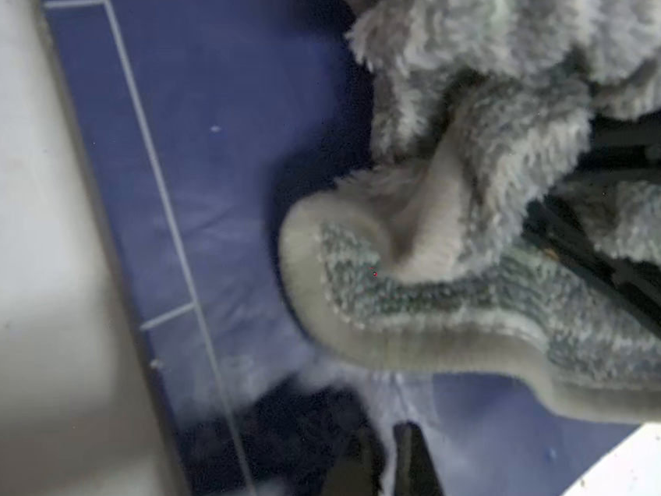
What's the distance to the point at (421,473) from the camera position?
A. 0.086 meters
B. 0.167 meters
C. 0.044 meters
A. 0.086 meters
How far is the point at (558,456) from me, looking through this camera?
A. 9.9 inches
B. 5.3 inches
B. 5.3 inches
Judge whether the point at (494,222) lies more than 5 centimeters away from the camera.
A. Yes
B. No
A. Yes
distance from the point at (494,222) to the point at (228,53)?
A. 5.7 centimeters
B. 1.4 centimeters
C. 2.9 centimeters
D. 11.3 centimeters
A. 5.7 centimeters
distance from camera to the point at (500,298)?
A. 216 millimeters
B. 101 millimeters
B. 101 millimeters
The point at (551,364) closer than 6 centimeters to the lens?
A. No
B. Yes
A. No
